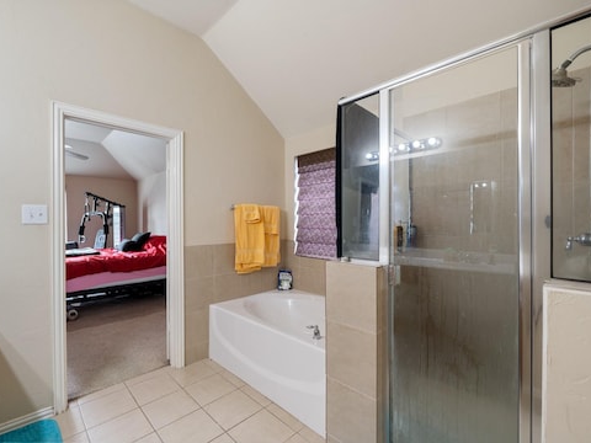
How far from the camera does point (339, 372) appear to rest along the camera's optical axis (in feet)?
4.69

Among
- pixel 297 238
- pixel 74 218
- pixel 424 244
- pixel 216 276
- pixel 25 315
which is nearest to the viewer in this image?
pixel 424 244

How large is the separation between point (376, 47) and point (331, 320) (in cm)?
179

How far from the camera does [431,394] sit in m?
1.27

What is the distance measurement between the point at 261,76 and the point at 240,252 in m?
1.61

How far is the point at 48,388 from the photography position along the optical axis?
1.63 meters

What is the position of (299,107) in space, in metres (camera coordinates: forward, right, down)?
(2.65, 0.03, -1.07)

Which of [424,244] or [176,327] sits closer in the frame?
[424,244]

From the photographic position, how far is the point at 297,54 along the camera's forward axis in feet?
7.28

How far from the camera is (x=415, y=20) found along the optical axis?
1.71 m

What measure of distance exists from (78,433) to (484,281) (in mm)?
2202

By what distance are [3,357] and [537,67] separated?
281cm

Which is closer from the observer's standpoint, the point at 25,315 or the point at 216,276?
the point at 25,315

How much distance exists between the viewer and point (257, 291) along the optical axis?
283cm

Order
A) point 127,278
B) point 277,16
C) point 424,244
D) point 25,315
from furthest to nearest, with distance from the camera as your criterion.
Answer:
point 127,278 → point 277,16 → point 25,315 → point 424,244

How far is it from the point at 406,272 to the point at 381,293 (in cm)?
16

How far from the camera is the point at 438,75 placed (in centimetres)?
123

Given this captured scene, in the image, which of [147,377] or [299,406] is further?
[147,377]

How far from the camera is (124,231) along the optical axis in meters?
6.37

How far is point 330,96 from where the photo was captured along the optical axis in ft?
7.91

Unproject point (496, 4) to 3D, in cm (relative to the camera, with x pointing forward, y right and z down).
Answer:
(152, 103, -112)

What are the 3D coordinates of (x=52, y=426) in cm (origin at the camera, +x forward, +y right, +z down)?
(154, -141, 118)

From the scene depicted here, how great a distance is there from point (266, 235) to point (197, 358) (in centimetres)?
125
